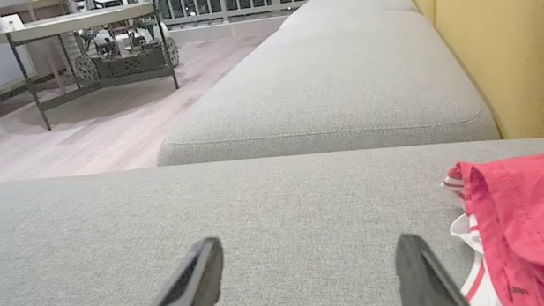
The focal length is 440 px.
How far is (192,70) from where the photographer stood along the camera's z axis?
2726 millimetres

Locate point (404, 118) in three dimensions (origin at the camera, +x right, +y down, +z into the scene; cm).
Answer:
(19.9, -5.1, 64.7)

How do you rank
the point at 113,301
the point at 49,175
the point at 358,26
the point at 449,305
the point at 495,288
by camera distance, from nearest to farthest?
the point at 449,305
the point at 495,288
the point at 113,301
the point at 358,26
the point at 49,175

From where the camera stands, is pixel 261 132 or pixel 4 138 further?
pixel 4 138

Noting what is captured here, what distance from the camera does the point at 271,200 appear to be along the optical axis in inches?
15.35

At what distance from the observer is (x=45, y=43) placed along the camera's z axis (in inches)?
109.93

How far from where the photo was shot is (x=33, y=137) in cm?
208.0

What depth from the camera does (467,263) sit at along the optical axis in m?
0.27

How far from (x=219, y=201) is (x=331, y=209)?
11.0cm

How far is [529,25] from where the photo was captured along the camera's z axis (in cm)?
55.2

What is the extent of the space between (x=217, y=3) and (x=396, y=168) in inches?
143.40

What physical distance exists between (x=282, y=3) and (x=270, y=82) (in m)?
3.06

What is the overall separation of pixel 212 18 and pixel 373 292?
3.81 m

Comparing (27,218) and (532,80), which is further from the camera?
(532,80)

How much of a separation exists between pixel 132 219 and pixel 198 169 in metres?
0.11

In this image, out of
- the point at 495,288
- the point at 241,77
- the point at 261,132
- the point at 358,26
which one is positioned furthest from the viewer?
the point at 358,26

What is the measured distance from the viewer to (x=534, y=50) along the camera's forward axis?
54.8 cm

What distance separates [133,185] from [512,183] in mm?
379

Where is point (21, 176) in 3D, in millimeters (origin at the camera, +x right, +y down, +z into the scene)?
(-915, 90, 1651)

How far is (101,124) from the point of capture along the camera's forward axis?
80.49 inches

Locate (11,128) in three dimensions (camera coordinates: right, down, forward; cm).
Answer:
(-132.1, -12.3, 229.7)

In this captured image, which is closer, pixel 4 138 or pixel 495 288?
pixel 495 288

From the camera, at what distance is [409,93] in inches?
27.22
